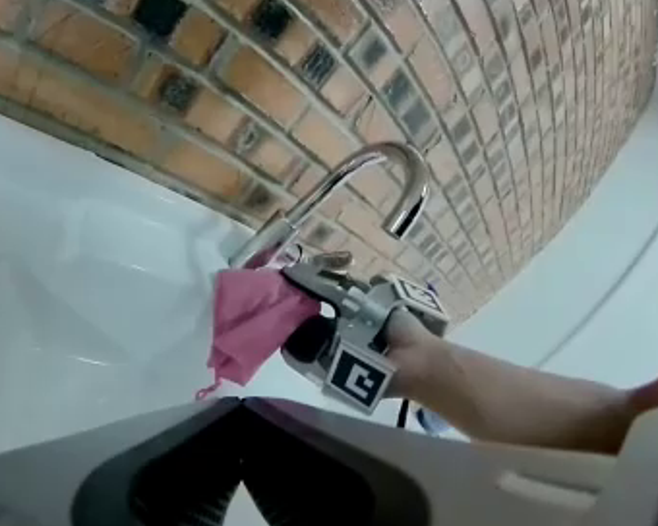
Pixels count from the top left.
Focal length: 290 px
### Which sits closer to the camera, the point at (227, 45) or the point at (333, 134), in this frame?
the point at (227, 45)

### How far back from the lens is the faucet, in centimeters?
26.6 cm

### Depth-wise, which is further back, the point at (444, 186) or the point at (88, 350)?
the point at (444, 186)

